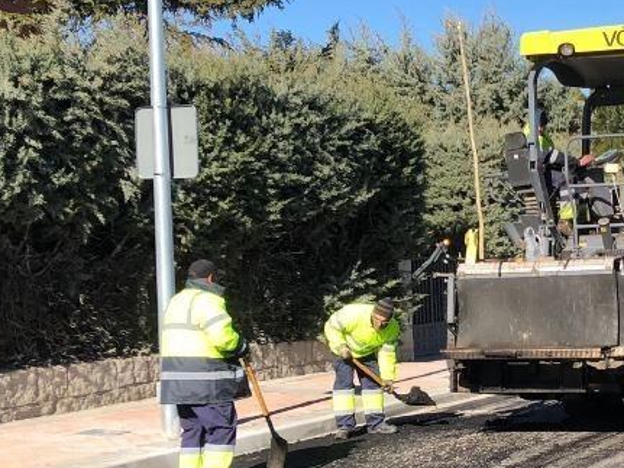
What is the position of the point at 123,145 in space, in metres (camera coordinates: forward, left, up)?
(11.17, 1.65, 0.79)

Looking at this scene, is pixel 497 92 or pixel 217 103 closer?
pixel 217 103

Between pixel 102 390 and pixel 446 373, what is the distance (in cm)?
459

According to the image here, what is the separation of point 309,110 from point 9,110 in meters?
3.80

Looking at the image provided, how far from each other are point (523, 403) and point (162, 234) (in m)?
4.19

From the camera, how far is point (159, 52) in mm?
10089

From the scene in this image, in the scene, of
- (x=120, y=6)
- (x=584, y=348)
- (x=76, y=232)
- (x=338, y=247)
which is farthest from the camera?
(x=120, y=6)

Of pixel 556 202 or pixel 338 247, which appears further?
pixel 338 247

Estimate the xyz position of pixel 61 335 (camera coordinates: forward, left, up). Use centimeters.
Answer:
(1159, 225, -92)

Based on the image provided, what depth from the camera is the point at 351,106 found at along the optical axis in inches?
547

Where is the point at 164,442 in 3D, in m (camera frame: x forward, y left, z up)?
(9.72, 1.12, -1.60)

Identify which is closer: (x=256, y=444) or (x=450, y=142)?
(x=256, y=444)

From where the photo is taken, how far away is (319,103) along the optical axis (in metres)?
13.3

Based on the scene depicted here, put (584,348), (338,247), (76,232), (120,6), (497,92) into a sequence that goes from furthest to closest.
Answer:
(497,92), (120,6), (338,247), (76,232), (584,348)

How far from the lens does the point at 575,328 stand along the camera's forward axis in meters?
8.82

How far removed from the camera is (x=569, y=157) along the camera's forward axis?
10.2 meters

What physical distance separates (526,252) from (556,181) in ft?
2.32

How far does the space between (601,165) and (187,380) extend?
432 centimetres

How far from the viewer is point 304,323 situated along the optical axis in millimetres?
14652

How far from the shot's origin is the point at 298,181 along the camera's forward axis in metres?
12.9

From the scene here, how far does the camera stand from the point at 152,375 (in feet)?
40.3

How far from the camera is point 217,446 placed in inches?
313

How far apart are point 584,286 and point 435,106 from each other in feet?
56.9
